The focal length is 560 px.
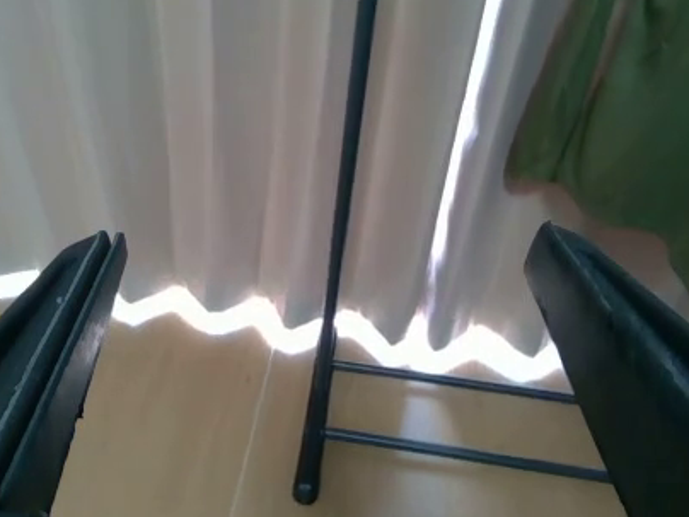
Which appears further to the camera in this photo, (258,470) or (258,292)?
(258,292)

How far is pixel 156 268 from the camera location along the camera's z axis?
3.630ft

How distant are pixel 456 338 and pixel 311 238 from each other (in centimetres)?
35.3

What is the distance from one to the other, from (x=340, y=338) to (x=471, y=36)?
60.8 centimetres

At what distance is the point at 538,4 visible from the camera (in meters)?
0.764

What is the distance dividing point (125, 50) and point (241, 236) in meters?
0.374

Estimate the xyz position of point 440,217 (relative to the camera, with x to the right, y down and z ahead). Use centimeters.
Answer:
(15.8, -7.0, 96.8)

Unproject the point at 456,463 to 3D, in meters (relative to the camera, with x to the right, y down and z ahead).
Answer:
(0.181, 0.337, 0.933)

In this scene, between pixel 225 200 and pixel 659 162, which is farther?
pixel 225 200

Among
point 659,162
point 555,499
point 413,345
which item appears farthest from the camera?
point 413,345

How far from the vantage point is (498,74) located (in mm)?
818

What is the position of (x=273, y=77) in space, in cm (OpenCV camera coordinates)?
(-11.2, -28.1, 86.2)

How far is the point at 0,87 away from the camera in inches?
34.64

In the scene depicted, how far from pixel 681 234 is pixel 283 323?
2.242 feet

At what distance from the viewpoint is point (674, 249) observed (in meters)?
0.769

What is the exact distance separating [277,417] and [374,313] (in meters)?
0.286

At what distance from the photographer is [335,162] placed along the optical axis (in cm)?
94.1

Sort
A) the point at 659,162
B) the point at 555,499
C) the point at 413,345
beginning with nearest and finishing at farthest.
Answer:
1. the point at 659,162
2. the point at 555,499
3. the point at 413,345

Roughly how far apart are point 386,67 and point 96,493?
79.7cm

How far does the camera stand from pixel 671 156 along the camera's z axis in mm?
731

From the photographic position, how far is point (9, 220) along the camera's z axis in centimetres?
106.4

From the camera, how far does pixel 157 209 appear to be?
40.36 inches

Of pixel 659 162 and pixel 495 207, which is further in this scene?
pixel 495 207
